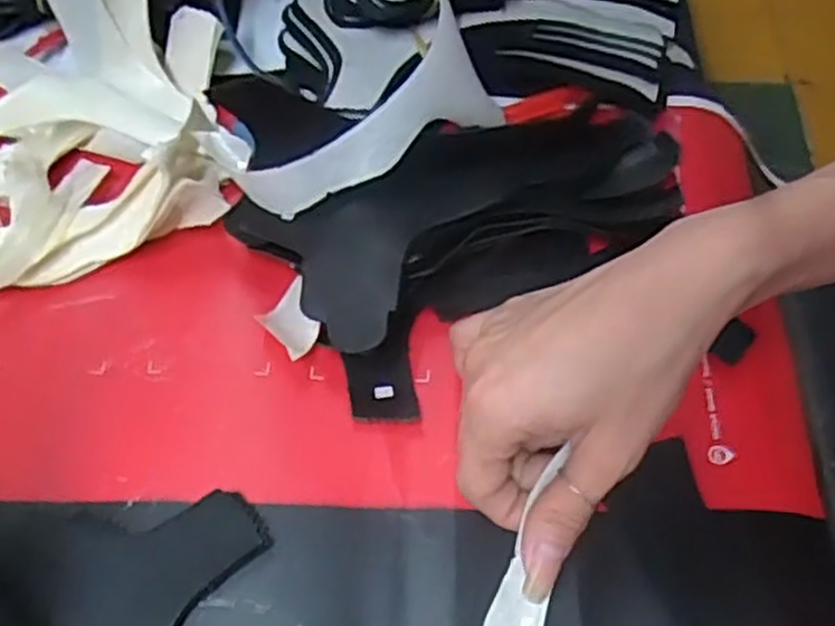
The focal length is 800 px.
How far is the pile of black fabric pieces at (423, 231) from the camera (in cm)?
37.1
